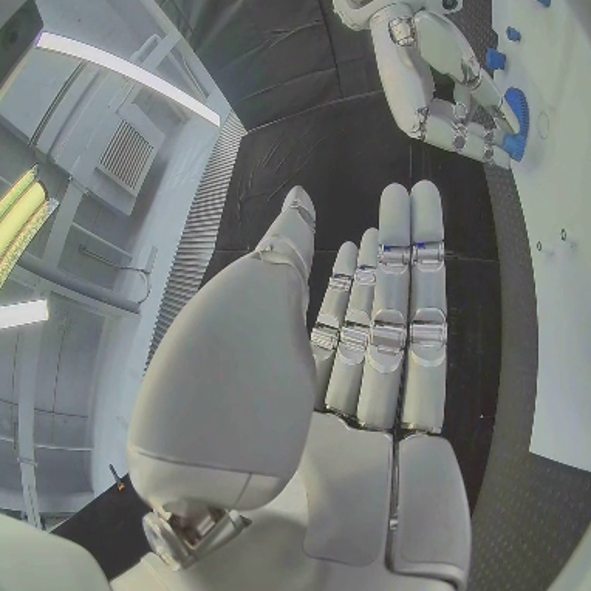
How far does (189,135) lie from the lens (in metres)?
1.746

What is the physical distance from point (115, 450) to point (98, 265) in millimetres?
1415

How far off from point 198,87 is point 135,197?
1.304 m

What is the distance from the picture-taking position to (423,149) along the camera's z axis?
0.721 m

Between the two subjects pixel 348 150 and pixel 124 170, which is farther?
pixel 124 170

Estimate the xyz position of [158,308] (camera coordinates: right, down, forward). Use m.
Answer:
(-0.960, 0.079, 1.278)

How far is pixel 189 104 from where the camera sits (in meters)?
1.262

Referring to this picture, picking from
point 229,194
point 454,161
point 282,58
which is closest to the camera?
point 454,161

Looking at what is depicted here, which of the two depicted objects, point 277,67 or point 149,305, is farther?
point 149,305

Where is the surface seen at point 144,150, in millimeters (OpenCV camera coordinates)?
(-1521, -1182, 1589)

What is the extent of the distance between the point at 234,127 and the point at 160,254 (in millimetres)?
990

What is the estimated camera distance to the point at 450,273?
614 millimetres

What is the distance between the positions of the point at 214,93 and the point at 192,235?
1606mm

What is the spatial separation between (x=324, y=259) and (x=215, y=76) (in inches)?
43.75

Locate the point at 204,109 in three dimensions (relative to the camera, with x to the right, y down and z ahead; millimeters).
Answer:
(-748, -1265, 1394)

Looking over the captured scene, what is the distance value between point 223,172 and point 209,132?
631 millimetres

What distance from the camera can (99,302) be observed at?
4.291 feet

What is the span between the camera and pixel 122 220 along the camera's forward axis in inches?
63.93

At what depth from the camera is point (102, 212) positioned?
4.628 ft

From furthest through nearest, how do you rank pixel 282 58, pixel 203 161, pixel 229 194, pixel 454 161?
pixel 203 161 > pixel 229 194 > pixel 282 58 > pixel 454 161

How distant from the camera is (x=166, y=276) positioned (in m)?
1.316

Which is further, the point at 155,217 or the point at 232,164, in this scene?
the point at 155,217

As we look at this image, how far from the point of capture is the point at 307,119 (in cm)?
103.6
